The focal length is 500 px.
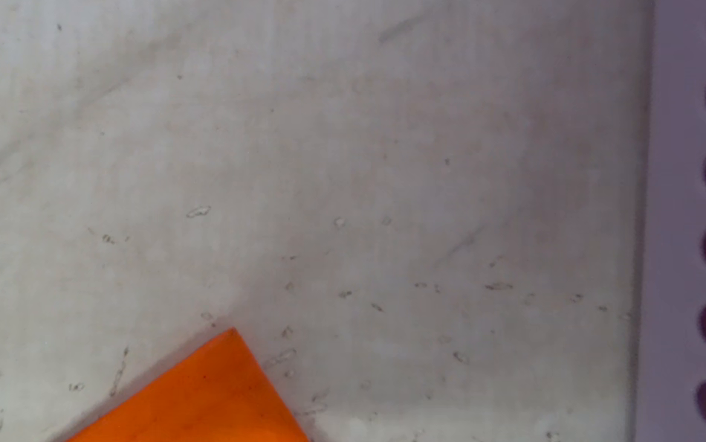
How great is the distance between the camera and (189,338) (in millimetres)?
120

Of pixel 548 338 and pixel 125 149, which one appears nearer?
pixel 125 149

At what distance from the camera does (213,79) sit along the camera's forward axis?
121mm

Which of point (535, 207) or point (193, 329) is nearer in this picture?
point (193, 329)

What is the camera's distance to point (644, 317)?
0.471ft

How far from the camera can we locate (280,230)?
126 mm

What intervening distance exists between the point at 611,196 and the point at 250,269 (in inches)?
3.67

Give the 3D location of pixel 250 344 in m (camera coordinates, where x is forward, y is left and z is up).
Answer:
(0.124, 0.026, -0.029)

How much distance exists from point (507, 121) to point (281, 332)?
0.076 meters

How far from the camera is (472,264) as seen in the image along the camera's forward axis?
0.138m

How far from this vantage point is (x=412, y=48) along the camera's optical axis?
134 mm

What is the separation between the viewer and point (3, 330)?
0.352 ft

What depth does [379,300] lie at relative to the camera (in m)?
0.132

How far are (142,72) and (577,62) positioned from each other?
0.361ft

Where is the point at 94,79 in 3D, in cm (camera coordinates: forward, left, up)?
(11.4, 6.4, 3.3)

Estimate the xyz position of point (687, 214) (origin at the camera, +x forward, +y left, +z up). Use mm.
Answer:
(134, -71, 1)

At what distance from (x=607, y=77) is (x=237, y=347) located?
113 mm

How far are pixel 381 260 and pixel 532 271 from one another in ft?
0.126

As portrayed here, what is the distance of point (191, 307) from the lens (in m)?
0.120

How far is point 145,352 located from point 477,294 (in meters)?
0.085
